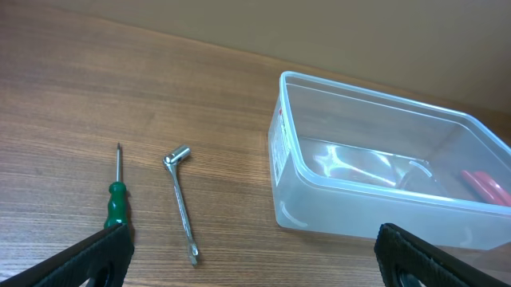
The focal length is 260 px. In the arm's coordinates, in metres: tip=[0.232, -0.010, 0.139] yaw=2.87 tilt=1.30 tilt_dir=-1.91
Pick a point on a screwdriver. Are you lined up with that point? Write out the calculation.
Screwdriver: at (117, 203)
Where the gripper would land if it went straight down: below the picture
Error right in the picture: about -0.094 m
Error up in the picture: about 0.091 m
Picture right, in the arm's axes = (cos(yaw), sin(yaw)) = (cos(2.87), sin(2.87)) = (-0.963, 0.268)
Picture up, in the arm's axes = (-sin(yaw), cos(yaw)) = (-0.268, -0.963)
Move = error right * picture right + error up * picture up = -0.094 * (-0.963, 0.268) + 0.091 * (-0.268, -0.963) = (0.066, -0.113) m
New position = tip + move = (0.232, -0.010) + (0.066, -0.113) = (0.298, -0.123) m
Distance to move = sqrt(0.066^2 + (-0.113)^2) = 0.131 m
Lined up (within 0.02 m)? 0.131 >= 0.02, so no
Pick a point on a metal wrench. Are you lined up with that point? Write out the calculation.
Metal wrench: at (172, 159)
Where the gripper would land if it went straight down: below the picture
Error right in the picture: about -0.060 m
Error up in the picture: about 0.161 m
Picture right, in the arm's axes = (cos(yaw), sin(yaw)) = (cos(2.87), sin(2.87)) = (-0.963, 0.268)
Picture up, in the arm's axes = (-sin(yaw), cos(yaw)) = (-0.268, -0.963)
Move = error right * picture right + error up * picture up = -0.060 * (-0.963, 0.268) + 0.161 * (-0.268, -0.963) = (0.015, -0.171) m
New position = tip + move = (0.232, -0.010) + (0.015, -0.171) = (0.247, -0.181) m
Distance to move = sqrt(0.015^2 + (-0.171)^2) = 0.172 m
Lined up (within 0.02 m)? 0.172 >= 0.02, so no
